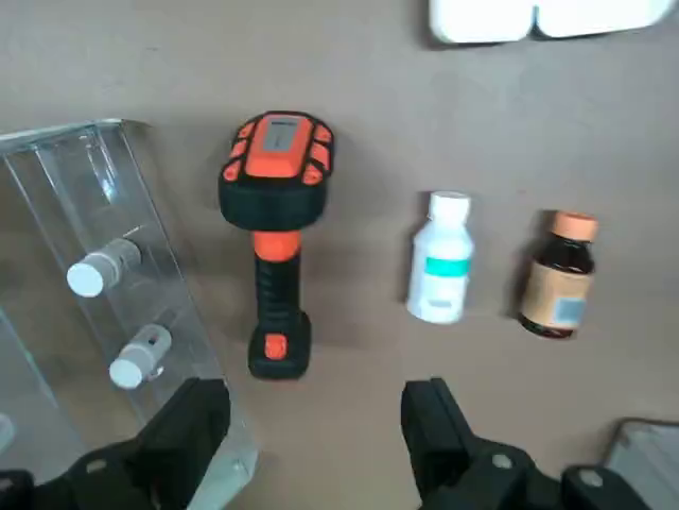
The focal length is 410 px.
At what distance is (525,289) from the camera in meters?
0.364

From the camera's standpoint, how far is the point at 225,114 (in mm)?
315

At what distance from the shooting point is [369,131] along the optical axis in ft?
1.043

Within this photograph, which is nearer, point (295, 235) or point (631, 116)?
point (295, 235)

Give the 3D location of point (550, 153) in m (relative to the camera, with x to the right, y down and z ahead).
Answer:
(0.163, -0.083, 0.321)

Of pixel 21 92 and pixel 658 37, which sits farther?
pixel 21 92

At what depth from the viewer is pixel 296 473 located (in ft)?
1.468

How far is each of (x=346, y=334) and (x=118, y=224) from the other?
0.222 meters

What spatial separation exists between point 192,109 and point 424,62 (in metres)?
0.179

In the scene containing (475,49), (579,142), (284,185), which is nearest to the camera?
(284,185)

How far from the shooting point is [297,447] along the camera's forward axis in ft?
1.425

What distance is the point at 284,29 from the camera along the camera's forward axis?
293 millimetres

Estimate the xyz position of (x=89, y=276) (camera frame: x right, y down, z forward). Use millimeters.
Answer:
(-188, 13, 303)

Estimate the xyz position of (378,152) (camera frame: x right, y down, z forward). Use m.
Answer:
(0.028, -0.084, 0.323)

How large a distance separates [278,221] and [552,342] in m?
0.290

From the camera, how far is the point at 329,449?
435 millimetres

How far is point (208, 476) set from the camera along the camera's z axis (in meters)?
0.420

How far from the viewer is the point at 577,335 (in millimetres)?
379

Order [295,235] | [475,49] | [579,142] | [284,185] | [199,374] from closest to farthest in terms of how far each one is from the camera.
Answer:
1. [284,185]
2. [295,235]
3. [475,49]
4. [579,142]
5. [199,374]

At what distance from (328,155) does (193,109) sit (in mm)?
116

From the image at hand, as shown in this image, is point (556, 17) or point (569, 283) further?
point (569, 283)

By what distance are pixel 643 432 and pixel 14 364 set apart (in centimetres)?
54.6

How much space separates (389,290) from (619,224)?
0.200 m
